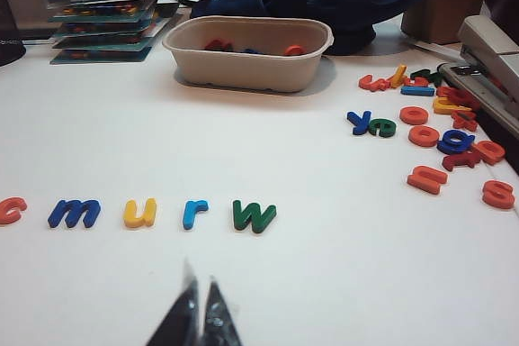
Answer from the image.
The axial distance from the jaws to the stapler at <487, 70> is 0.31 m.
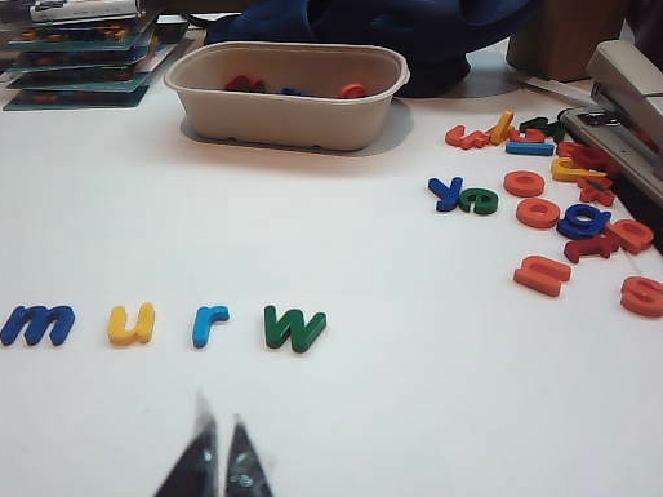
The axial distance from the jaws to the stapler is 0.30 m.
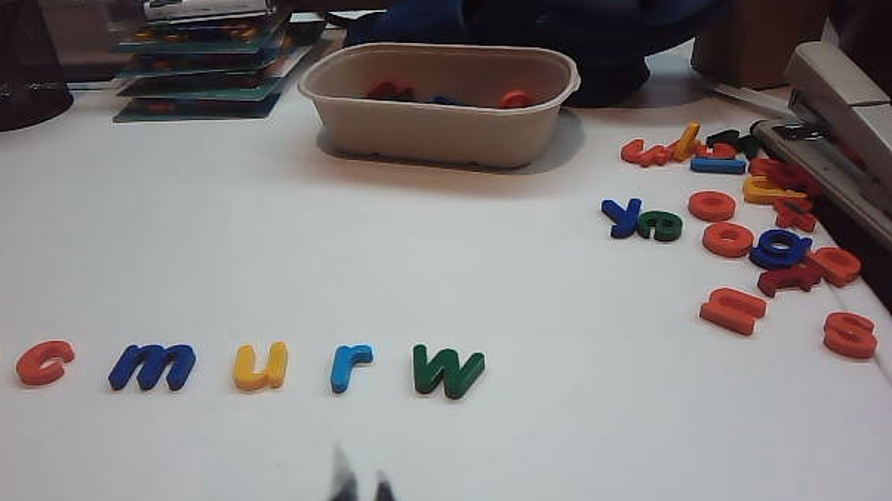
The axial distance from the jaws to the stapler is 0.31 m.
